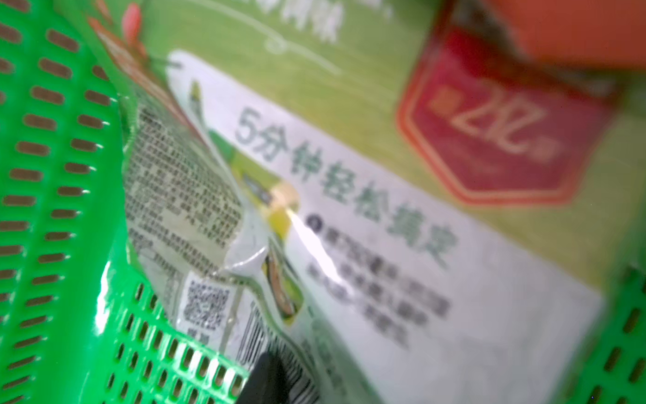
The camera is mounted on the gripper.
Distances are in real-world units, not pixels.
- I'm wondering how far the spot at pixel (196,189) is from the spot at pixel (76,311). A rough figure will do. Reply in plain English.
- The vector from the spot at pixel (76,311) to the spot at pixel (196,189) has a length of 11 centimeters.
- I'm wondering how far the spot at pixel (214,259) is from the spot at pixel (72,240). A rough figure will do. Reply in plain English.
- The vector from the spot at pixel (72,240) to the spot at pixel (214,259) has a length of 10 centimeters.
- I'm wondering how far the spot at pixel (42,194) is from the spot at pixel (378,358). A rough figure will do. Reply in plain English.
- The vector from the spot at pixel (378,358) to the spot at pixel (42,194) has a length of 15 centimeters.
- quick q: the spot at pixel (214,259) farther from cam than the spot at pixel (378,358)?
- Yes.
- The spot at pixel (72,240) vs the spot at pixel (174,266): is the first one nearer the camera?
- No.
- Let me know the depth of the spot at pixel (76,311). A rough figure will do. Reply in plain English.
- The camera is separated from the spot at pixel (76,311) by 15 centimeters.
